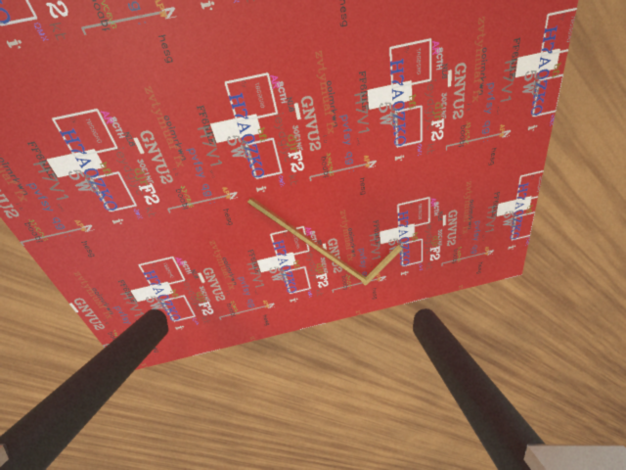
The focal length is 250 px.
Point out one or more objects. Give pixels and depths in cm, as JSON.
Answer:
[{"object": "hex key", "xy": [320, 248], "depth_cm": 12.1}, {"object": "book", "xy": [285, 128], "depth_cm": 10.0}]

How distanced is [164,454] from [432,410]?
0.244 meters

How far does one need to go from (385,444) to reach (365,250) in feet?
0.795

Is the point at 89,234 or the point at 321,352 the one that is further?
the point at 321,352

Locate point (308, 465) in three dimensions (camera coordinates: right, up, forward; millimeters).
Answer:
(-4, -232, 248)

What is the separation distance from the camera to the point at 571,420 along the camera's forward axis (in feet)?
0.919

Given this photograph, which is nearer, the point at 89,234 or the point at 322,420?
the point at 89,234

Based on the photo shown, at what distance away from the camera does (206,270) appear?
0.121m

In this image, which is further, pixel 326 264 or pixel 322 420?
pixel 322 420

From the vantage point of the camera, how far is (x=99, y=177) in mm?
98

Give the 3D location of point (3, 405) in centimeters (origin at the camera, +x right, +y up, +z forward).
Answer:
(-21.0, -11.6, 16.8)

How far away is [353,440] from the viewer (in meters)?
0.240

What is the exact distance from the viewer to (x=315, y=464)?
0.249m

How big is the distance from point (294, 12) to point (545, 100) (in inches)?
4.40

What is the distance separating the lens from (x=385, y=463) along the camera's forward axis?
26.7 centimetres

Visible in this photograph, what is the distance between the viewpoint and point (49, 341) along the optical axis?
0.151 m

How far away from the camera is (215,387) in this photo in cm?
18.6

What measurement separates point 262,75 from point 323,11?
3.0cm
